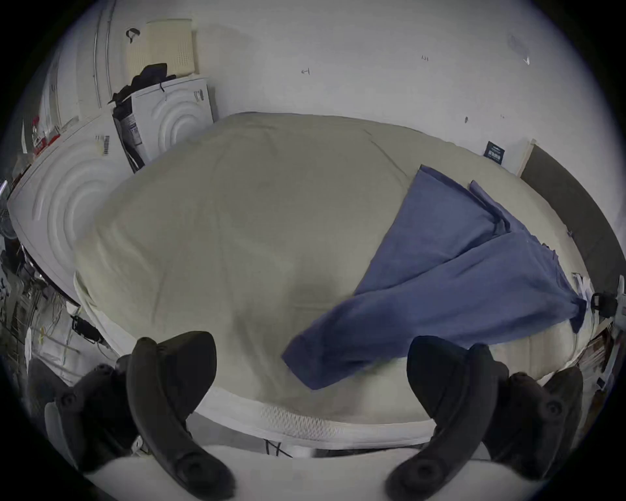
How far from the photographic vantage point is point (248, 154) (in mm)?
409

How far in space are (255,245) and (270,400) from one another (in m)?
0.17

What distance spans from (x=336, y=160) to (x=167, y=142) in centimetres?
85.5

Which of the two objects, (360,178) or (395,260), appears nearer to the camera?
(395,260)

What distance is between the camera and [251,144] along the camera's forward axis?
462 mm

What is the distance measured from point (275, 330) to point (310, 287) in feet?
0.19

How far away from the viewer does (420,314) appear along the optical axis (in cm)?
16.3

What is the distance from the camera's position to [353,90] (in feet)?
2.45

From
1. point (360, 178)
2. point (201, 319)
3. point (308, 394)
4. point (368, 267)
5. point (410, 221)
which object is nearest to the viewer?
point (308, 394)

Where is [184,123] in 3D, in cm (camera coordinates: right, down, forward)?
(-68.1, -67.6, 66.0)

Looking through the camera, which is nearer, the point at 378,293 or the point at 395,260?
the point at 378,293

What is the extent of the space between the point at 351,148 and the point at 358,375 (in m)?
0.49

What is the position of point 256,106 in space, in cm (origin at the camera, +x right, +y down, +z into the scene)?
(-35.6, -91.0, 89.9)

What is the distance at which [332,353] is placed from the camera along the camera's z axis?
5.78 inches

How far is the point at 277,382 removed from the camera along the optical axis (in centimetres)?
13.4

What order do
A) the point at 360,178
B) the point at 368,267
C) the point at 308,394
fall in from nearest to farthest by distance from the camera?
1. the point at 308,394
2. the point at 368,267
3. the point at 360,178

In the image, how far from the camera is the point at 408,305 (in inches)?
6.62

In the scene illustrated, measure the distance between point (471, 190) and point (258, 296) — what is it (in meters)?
0.53

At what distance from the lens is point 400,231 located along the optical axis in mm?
244

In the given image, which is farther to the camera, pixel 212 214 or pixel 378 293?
pixel 212 214

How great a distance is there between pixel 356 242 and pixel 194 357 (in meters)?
0.21

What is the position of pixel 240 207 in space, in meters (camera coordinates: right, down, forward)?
(-0.115, -0.069, 0.274)

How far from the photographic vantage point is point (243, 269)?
205 mm
